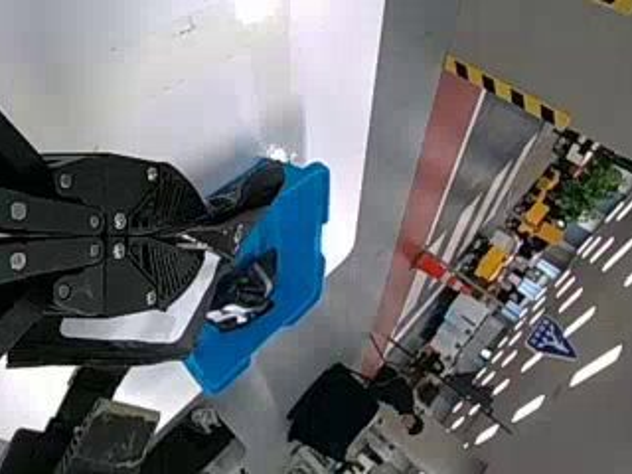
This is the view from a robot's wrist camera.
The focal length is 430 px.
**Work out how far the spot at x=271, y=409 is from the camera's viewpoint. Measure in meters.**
3.997 meters.

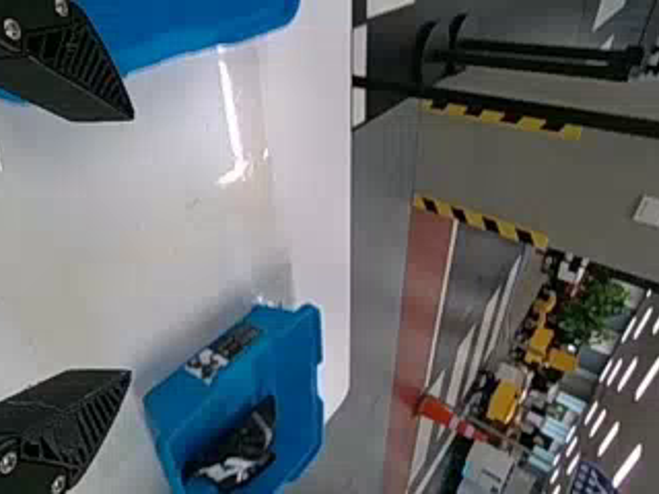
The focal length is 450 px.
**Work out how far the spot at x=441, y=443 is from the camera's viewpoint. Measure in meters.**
6.978 meters.

